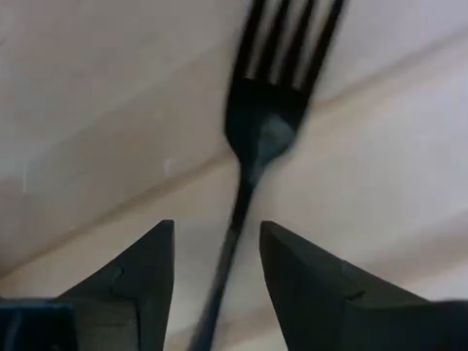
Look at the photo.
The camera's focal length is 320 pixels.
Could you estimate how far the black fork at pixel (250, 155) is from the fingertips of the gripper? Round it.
approximately 3 cm
